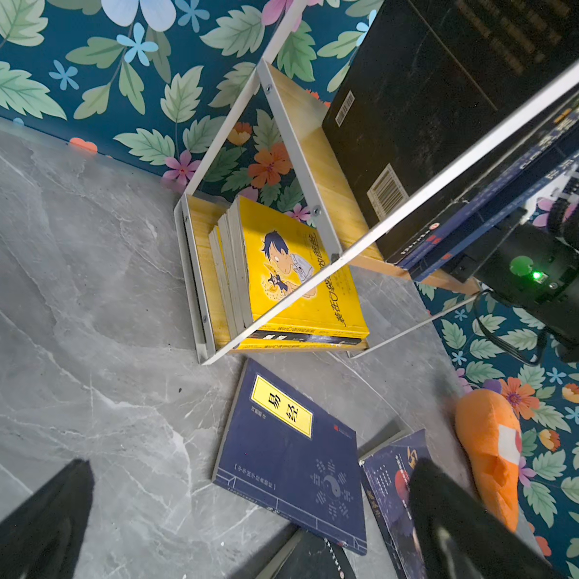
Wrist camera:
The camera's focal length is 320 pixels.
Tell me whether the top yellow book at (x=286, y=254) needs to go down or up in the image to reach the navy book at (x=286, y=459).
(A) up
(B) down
B
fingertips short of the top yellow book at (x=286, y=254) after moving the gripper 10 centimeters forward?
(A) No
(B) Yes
B
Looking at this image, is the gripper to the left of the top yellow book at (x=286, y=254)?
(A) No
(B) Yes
B
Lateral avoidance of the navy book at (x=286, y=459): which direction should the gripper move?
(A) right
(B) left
B
